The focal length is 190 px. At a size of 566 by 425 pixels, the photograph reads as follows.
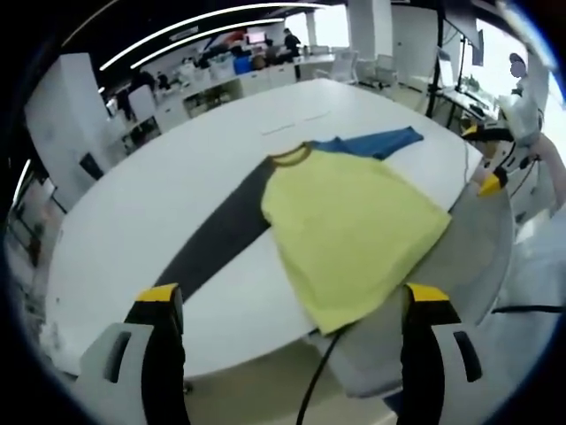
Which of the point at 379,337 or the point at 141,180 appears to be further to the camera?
the point at 141,180

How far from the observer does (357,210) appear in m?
0.360

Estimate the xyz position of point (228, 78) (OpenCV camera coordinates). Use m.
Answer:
(-0.786, -1.641, 1.891)

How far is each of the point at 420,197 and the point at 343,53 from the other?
97.75 inches

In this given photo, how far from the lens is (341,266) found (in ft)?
0.953

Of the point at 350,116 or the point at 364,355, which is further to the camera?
the point at 350,116

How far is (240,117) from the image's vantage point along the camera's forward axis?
0.785 metres

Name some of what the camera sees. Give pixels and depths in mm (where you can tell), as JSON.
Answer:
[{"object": "black cable", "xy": [314, 381]}, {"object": "yellow long-sleeved shirt", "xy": [353, 221], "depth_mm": 343}, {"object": "dark stand", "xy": [438, 70]}, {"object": "big white table", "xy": [177, 168], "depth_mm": 577}]

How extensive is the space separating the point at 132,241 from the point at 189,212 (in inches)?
8.57

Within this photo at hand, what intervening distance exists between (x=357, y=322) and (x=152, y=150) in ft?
3.587

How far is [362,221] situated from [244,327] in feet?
0.917

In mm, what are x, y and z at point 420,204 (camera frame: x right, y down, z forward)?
(294, -7, 350)

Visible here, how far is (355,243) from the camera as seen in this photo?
0.311 metres

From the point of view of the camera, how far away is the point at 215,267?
32.0 centimetres

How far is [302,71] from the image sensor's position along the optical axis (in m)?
3.259

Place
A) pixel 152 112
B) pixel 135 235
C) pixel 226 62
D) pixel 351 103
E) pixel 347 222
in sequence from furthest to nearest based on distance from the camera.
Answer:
1. pixel 226 62
2. pixel 152 112
3. pixel 351 103
4. pixel 135 235
5. pixel 347 222

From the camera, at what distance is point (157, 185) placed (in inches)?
21.00

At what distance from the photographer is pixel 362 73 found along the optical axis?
2.784 metres
